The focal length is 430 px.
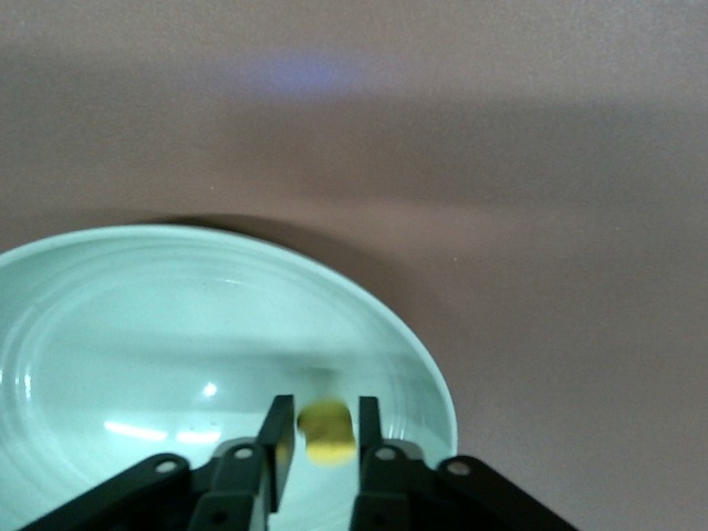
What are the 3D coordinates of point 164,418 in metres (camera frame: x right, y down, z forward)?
(-0.079, 0.063, 0.175)

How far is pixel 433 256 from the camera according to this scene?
153mm

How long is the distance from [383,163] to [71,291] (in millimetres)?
114

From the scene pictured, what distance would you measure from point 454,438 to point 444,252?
0.218 feet

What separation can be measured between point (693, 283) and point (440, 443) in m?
0.115

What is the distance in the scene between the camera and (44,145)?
0.425 feet

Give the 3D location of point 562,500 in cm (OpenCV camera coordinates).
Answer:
(10.5, 11.9, 21.6)

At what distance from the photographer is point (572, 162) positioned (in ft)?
0.462

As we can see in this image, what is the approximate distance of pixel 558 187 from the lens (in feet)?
0.474

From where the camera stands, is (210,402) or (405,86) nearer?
(405,86)

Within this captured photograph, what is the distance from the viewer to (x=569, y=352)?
17.5 cm

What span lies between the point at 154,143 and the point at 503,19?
0.110 metres

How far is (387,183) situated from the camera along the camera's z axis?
0.141 meters

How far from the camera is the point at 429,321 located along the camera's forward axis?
16.5 cm

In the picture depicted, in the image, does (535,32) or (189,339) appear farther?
(189,339)

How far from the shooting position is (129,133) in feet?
0.425

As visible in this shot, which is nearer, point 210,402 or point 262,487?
point 262,487

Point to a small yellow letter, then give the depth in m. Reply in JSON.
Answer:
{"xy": [328, 435], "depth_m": 0.143}
